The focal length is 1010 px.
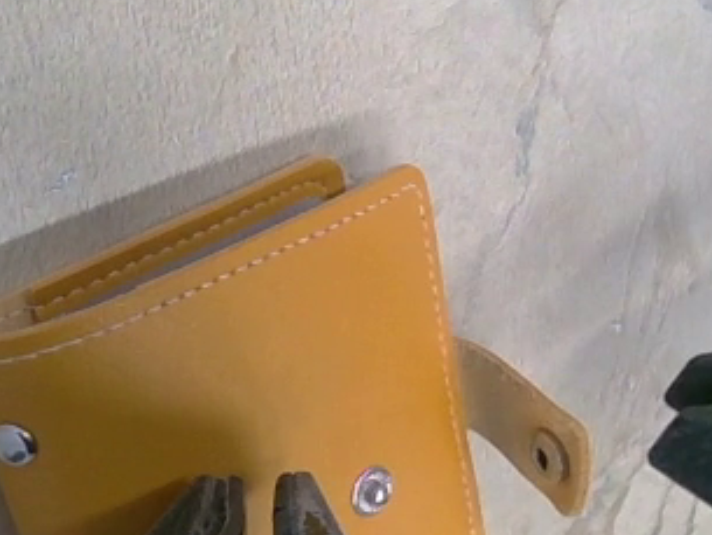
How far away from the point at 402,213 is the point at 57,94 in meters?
0.06

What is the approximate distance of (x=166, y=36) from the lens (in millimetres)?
146

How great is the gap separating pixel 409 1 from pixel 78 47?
64 millimetres

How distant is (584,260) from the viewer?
230mm

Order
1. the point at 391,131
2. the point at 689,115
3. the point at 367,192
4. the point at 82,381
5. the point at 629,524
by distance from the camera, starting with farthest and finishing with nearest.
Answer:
the point at 629,524 → the point at 689,115 → the point at 391,131 → the point at 367,192 → the point at 82,381

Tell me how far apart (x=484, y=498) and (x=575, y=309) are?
1.88 inches

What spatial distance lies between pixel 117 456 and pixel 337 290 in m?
0.04

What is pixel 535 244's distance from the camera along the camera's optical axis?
0.22m

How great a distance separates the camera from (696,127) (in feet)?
0.82

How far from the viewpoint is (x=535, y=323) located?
0.730ft

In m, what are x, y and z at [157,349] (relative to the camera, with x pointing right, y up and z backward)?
(-0.028, -0.011, -0.138)

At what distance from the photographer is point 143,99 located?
14.6 cm

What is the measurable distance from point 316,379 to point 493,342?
0.220ft

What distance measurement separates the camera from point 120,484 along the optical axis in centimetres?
14.0

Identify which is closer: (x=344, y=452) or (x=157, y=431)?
(x=157, y=431)

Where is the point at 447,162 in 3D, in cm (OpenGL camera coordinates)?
(1.7, 2.0, -19.2)

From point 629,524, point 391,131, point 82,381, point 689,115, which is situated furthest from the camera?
point 629,524

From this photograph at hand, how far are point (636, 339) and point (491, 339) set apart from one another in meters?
0.06

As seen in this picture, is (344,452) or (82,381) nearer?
(82,381)

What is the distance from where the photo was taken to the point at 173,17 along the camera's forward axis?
5.77 inches

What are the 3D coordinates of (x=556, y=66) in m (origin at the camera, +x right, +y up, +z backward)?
(0.040, 0.040, -0.209)

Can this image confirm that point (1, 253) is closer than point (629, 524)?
Yes

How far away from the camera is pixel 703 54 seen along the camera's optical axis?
0.24 metres
